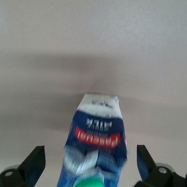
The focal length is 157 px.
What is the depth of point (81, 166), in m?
0.14
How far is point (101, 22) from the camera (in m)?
0.29
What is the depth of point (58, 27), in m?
0.30
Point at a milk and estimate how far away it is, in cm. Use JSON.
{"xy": [96, 146], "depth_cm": 16.1}
